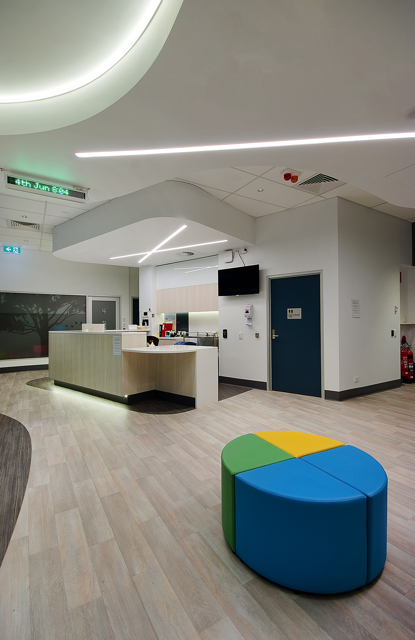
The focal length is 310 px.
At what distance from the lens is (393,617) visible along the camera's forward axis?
144 centimetres

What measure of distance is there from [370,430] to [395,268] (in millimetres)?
4060

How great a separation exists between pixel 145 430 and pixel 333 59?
4.00 meters

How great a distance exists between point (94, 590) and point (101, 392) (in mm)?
4291

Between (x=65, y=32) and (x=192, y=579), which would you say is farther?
(x=65, y=32)

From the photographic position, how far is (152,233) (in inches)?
223

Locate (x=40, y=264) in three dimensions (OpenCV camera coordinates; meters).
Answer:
(-4.91, -1.64, 9.07)

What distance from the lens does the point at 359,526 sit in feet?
4.94

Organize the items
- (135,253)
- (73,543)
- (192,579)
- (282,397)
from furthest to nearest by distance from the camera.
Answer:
(135,253) → (282,397) → (73,543) → (192,579)

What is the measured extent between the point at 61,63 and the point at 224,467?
3308 mm

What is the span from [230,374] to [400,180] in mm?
4759

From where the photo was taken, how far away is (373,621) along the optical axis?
142 centimetres

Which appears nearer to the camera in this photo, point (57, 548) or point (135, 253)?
point (57, 548)

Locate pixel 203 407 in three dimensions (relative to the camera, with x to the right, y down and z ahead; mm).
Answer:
(-67, 1417, 5011)

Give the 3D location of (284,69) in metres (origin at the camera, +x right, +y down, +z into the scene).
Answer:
(0.52, -1.69, 2.08)

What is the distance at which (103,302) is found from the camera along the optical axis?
34.0 ft

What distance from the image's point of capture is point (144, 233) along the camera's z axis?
5648mm

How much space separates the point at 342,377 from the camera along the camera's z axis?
5.35 meters

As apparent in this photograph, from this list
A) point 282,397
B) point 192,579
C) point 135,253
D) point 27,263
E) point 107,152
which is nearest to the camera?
point 192,579

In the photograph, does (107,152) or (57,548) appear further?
(107,152)

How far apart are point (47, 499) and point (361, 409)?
4.41 metres

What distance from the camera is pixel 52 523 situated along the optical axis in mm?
2163

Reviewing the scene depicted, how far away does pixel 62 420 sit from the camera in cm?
439
